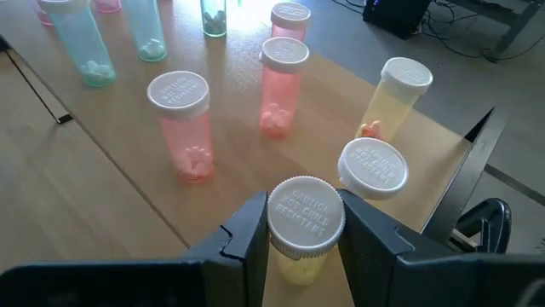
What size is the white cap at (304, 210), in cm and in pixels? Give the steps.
Actual span ~ 2.6 cm
Opposite edges: (299, 177), (313, 257)
Span in the image = sqrt((313 - 299)**2 + (257 - 177)**2) = 81 px
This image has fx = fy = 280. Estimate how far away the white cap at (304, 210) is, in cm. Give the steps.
Depth = focal length * actual span / span in the image = 280 * 2.6 / 81 = 9.0 cm
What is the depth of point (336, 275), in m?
0.141
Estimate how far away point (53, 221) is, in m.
0.285
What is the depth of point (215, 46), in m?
0.255
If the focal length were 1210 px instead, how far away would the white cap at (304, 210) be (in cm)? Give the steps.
Depth = focal length * actual span / span in the image = 1210 * 2.6 / 81 = 38.8 cm
